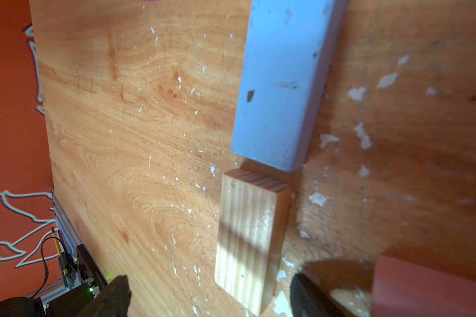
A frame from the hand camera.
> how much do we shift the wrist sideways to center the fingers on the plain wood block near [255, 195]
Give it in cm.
Right by 1.8 centimeters
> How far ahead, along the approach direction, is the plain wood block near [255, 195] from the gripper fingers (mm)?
12 millimeters
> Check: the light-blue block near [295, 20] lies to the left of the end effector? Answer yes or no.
No
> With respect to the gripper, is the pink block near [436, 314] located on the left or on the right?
Right
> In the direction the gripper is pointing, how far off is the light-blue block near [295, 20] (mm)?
18 millimeters
